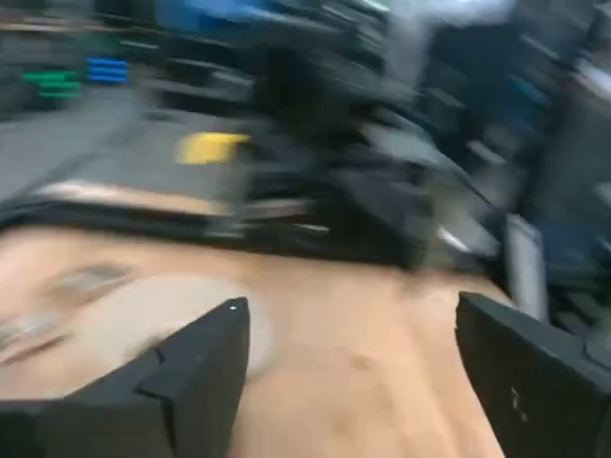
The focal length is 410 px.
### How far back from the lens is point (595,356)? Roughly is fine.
Approx. 0.07m.

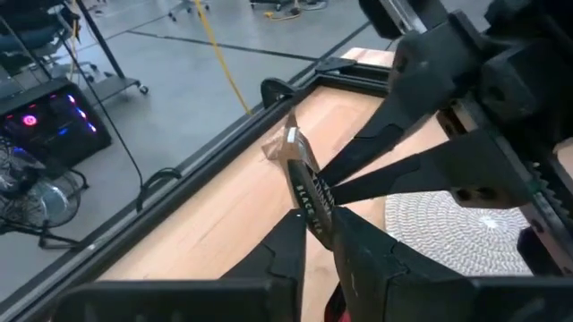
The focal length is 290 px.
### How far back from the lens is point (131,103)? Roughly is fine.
Approx. 2.54m.

